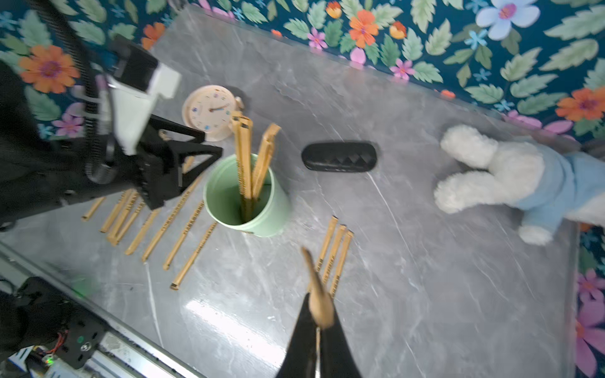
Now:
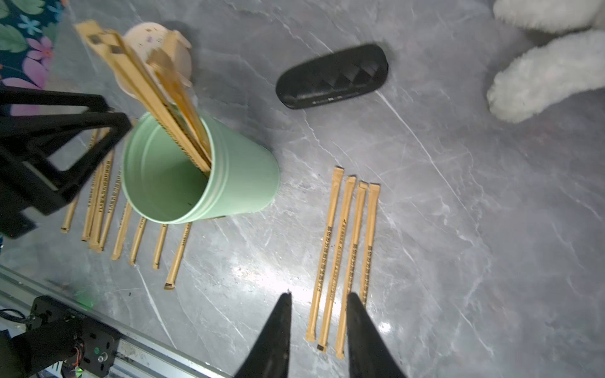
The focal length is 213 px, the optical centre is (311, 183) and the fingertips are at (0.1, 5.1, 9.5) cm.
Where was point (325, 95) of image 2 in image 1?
[334, 167]
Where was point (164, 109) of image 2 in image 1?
[248, 156]
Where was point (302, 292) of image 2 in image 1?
[291, 309]
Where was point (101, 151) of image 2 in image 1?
[203, 168]
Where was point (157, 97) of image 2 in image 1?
[248, 150]
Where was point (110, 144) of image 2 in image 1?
[209, 164]
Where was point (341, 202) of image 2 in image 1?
[332, 242]
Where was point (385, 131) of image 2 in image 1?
[369, 199]
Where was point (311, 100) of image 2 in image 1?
[324, 167]
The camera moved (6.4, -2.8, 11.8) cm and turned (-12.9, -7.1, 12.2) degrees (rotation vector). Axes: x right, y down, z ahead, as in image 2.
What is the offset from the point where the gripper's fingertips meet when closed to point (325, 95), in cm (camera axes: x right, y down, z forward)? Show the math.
Same point in image 1: (334, 167)
Lens distortion: small
Without the rotation = (334, 167) rotated by (12.9, 7.1, -12.2) degrees = (353, 109)
Disparity in x = 353 - 325 = 28 px
Pixels from centre = 353 - 311 = 42 px
Depth = (focal length × move right - pixels from centre × move ahead) / disparity = (213 × 6.4 - 42 × 11.8) / 28 = (1363.2 - 495.6) / 28 = 867.6 / 28 = 31.0 cm
Right of the camera ≈ 1.9 cm
Down from the camera ≈ -11.9 cm
From the fingertips = (right, down, depth) - fingertips = (1.9, -11.9, 31.0) - (0.1, 5.1, 9.5) = (1.8, -17.0, 21.5) cm
Would the fingertips close on that exact spot? no
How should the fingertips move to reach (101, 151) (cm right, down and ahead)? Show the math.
Same point in image 1: (203, 168)
Lens distortion: small
Without the rotation = (203, 168) rotated by (12.9, 7.1, -12.2) degrees = (226, 141)
Disparity in x = 226 - 101 = 125 px
Pixels from centre = 226 - 311 = -85 px
Depth = (focal length × move right - pixels from centre × move ahead) / disparity = (213 × 6.4 - (-85) × 11.8) / 125 = (1363.2 - (-1003)) / 125 = 2366.2 / 125 = 18.9 cm
Right of the camera ≈ -18.8 cm
Down from the camera ≈ -2.6 cm
From the fingertips = (right, down, depth) - fingertips = (-18.8, -2.6, 18.9) - (0.1, 5.1, 9.5) = (-18.9, -7.7, 9.4) cm
Would the fingertips close on that exact spot? no
